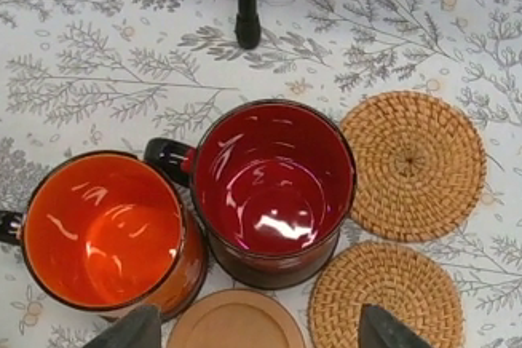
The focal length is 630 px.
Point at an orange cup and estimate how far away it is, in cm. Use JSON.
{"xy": [109, 237], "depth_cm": 41.0}
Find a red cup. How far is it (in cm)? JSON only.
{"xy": [268, 176], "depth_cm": 41.1}
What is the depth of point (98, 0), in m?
0.465
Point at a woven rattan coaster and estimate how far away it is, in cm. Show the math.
Location: (420, 160)
Edge pixels: (407, 91), (425, 240)
Span in the image = √((425 - 407)² + (240 - 91)²) = 150 px
True span ≈ 10.6 cm
Distance = focal length × true span / span in the image = 630 × 10.6 / 150 = 44.5 cm
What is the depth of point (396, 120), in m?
0.433
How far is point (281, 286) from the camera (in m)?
0.410
